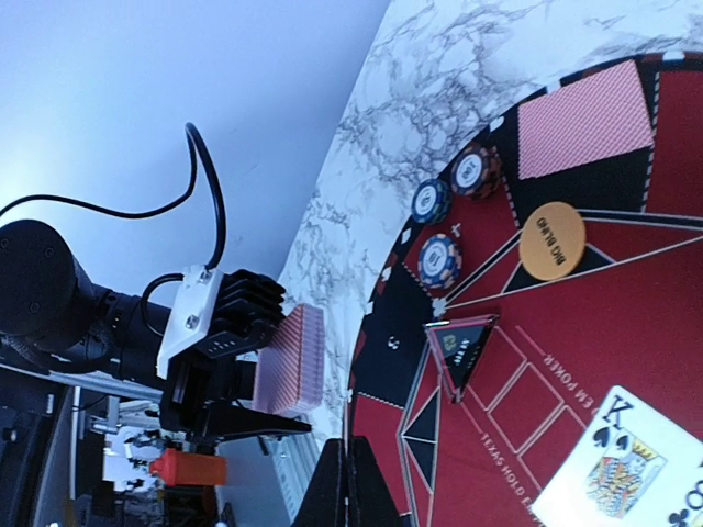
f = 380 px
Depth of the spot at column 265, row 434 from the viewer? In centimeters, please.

22.6 cm.

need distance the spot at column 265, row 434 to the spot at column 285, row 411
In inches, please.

1.3 in.

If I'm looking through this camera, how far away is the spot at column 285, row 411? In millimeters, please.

211 mm.

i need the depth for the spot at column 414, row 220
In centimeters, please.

32.4 cm.

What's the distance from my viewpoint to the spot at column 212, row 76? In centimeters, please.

54.6 cm.

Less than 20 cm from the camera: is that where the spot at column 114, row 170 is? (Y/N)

N.

